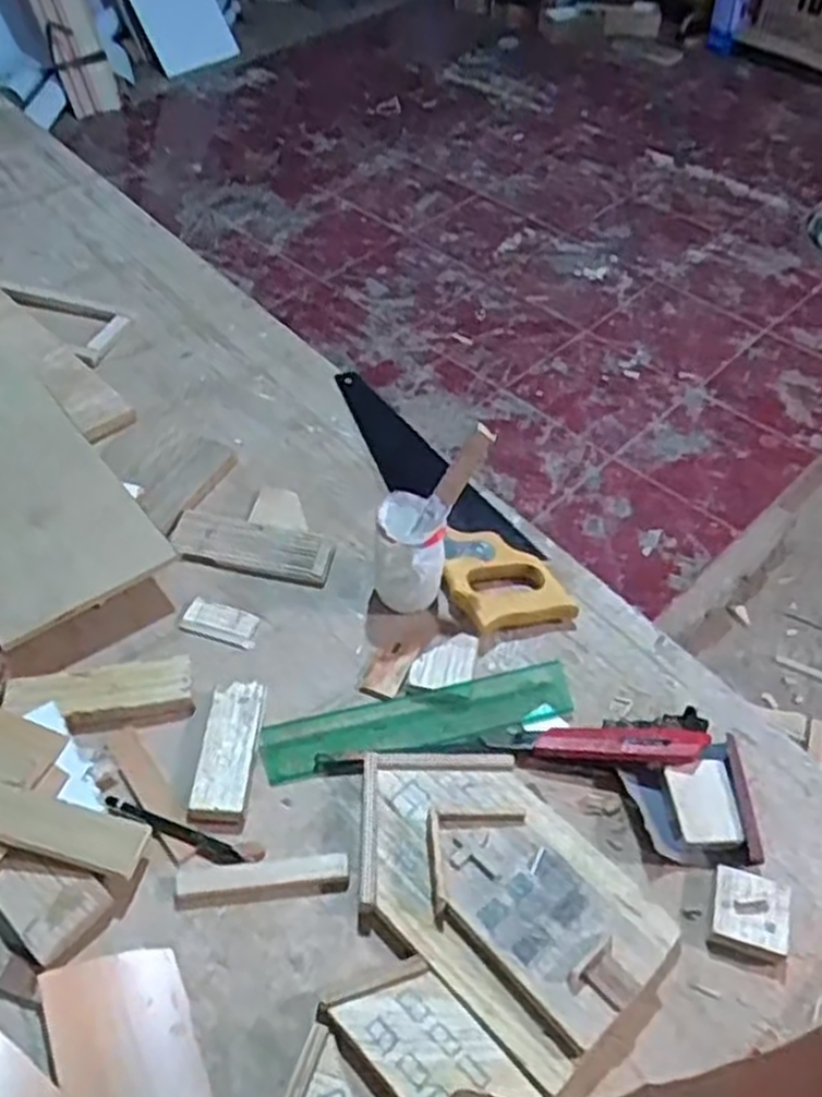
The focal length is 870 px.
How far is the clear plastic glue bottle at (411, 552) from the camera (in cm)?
76.7
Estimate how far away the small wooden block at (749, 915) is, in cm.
60.6
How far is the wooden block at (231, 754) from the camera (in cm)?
68.3
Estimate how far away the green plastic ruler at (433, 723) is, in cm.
71.1
